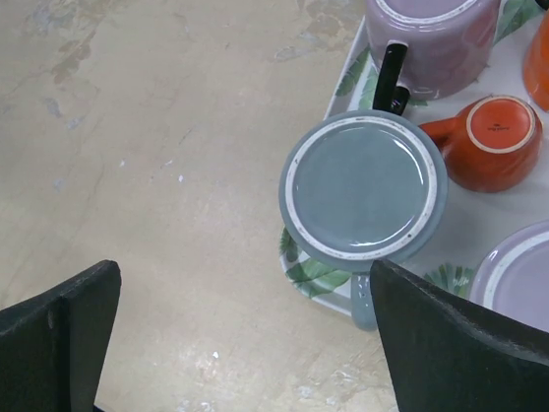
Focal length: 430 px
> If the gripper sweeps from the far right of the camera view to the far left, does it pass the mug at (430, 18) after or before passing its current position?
before
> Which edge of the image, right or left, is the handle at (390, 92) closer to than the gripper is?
right
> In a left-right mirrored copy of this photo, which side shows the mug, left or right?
left
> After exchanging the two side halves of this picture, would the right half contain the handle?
no
